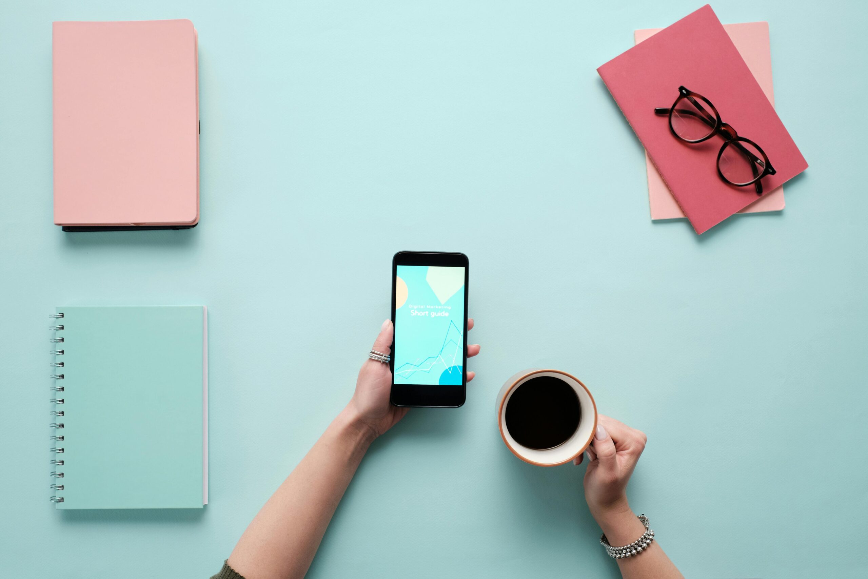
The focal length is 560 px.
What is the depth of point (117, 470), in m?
0.581
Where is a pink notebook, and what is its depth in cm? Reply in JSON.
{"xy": [727, 92], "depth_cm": 59.4}
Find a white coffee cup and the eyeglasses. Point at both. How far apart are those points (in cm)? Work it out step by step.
White coffee cup: pixel (571, 442), depth ≈ 52.5 cm
Eyeglasses: pixel (710, 124), depth ≈ 59.4 cm
Gap in the image plane ≈ 35.5 cm
Depth gap = 59.4 - 52.5 = 6.9 cm
Distance = √(gap in the image plane² + depth gap²) = √(35.5² + 6.9²) = 36.2 cm
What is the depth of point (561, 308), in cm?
60.0
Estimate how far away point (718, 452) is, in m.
0.602
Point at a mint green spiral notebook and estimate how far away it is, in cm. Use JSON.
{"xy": [129, 408], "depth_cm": 58.2}
